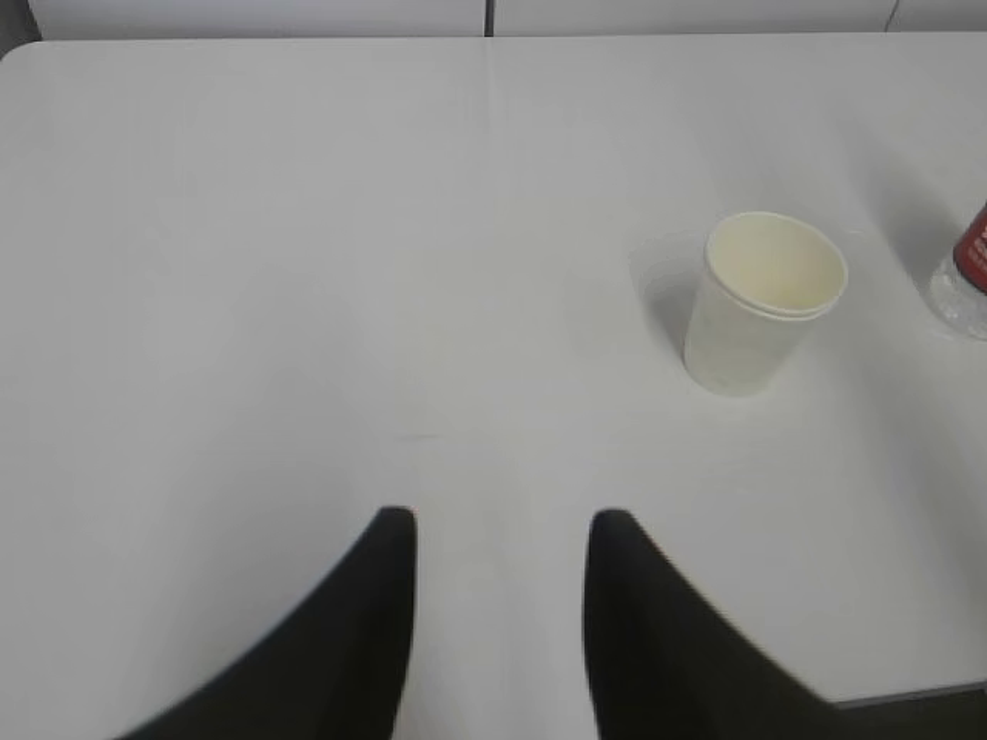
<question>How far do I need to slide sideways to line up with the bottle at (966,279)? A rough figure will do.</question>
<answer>right by 273 mm</answer>
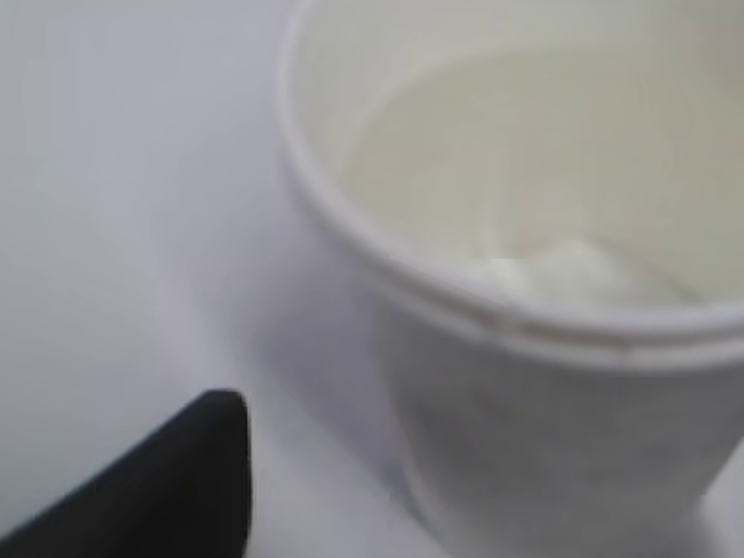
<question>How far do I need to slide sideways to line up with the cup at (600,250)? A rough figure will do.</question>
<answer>right by 15 mm</answer>
